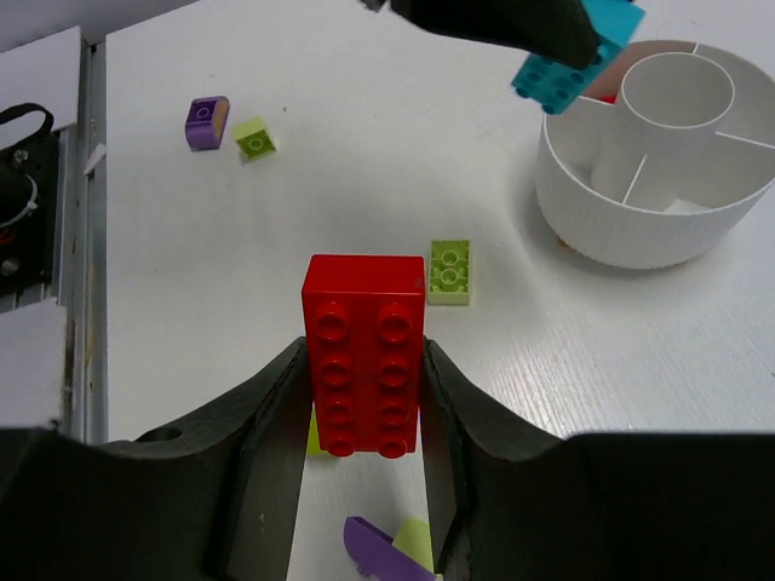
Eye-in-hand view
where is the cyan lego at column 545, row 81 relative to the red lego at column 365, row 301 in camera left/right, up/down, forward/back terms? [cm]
7.9 cm to the right; 10.1 cm up; 9.8 cm forward
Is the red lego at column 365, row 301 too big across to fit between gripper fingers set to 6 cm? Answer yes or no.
No
